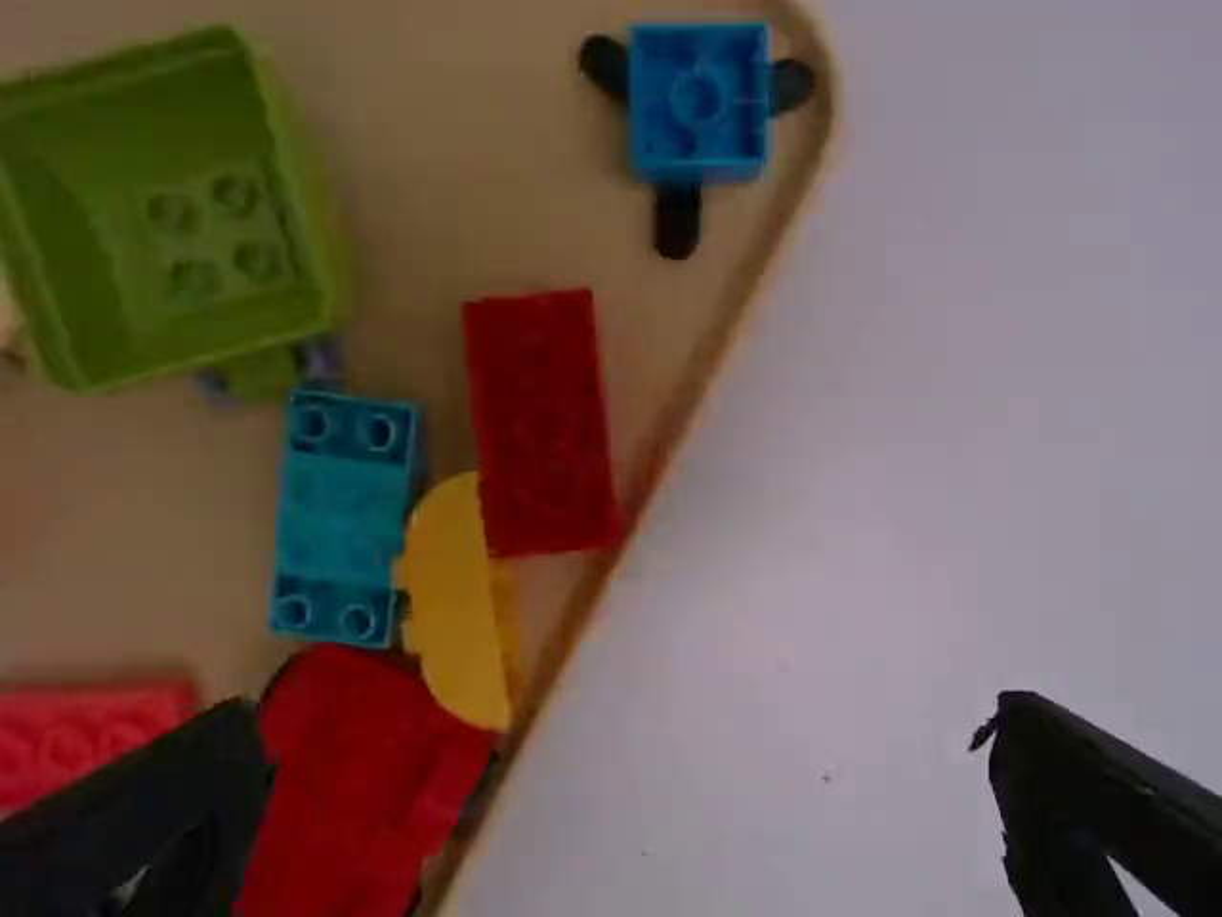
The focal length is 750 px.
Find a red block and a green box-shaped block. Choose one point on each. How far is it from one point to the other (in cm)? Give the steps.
Red block: pixel (543, 421), depth ≈ 18.6 cm
Green box-shaped block: pixel (163, 230), depth ≈ 17.4 cm
Gap across the image ≈ 9.9 cm
Depth gap = 18.6 - 17.4 = 1.2 cm
Total distance = √(gap across the image² + depth gap²) = √(9.9² + 1.2²) = 10.0 cm
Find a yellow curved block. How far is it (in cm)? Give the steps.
Position in the image: (459, 602)
Edges: (445, 479), (458, 719)
Apparent span = √((458 - 445)² + (719 - 479)²) = 240 px
Physical span ≈ 6.0 cm
Distance = focal length · physical span / apparent span = 750 · 6.0 / 240 = 18.8 cm
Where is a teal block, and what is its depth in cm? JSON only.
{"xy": [344, 516], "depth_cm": 18.8}
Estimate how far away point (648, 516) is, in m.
0.21
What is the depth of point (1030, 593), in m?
0.22
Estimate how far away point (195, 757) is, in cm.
8.0
